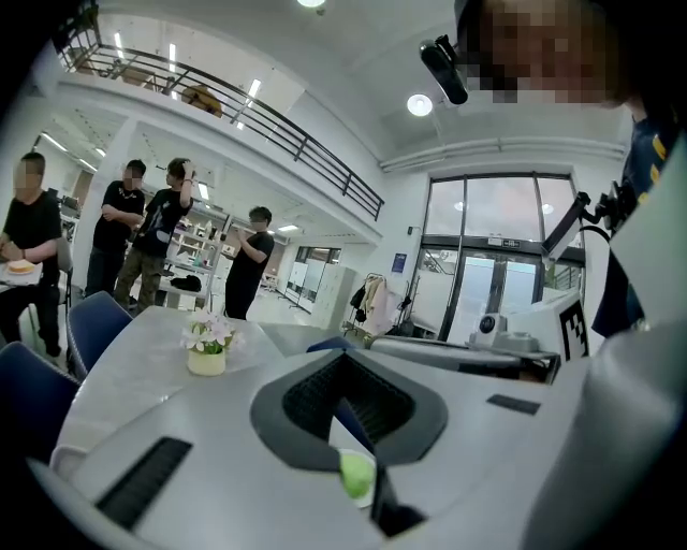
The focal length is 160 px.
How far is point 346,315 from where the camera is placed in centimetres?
413.1

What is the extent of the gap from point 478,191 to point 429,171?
129.8 centimetres

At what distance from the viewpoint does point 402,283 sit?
3406mm

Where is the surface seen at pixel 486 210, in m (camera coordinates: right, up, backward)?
(3.136, 1.344, -2.710)

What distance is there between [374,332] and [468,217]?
10.738 feet

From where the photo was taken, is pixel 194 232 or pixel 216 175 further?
pixel 216 175

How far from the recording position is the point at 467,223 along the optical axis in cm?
296.6

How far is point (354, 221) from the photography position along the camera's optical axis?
363.1 centimetres

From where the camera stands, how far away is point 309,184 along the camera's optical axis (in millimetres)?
2636

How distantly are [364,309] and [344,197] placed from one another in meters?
2.475

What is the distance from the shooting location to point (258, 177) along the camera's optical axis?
2.253m

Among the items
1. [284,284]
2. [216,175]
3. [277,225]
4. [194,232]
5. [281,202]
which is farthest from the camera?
[284,284]

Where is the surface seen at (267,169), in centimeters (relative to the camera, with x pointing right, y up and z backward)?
(-116.2, 160.2, -215.4)

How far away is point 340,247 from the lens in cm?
513.4

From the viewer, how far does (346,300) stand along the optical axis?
426.1 centimetres

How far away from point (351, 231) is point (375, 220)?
0.909 meters

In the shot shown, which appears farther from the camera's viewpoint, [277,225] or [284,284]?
[284,284]

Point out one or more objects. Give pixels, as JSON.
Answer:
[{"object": "vegetable", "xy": [355, 475]}]
